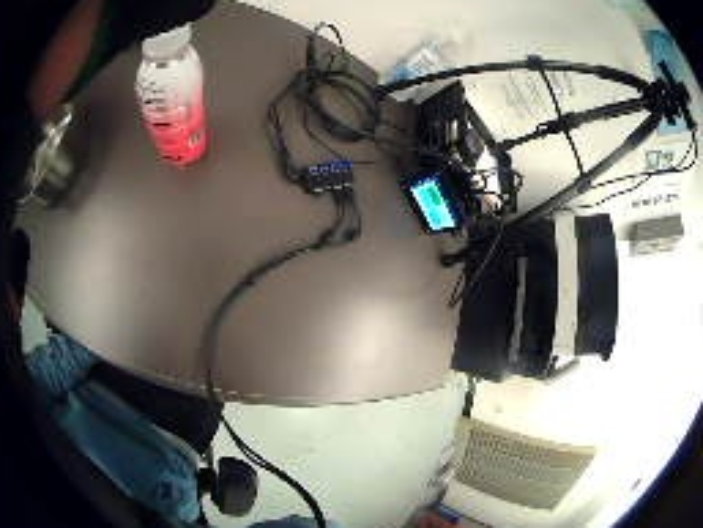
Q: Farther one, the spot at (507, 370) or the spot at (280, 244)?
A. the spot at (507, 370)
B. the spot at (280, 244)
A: A
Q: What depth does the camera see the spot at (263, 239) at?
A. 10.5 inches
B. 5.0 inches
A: A
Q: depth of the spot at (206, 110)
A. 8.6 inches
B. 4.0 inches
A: A
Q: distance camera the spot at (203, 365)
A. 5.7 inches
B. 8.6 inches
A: B
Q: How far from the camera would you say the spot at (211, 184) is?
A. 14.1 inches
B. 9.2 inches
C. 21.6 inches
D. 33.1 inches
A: B
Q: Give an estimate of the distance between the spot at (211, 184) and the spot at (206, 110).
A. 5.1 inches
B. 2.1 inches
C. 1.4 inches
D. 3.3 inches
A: A
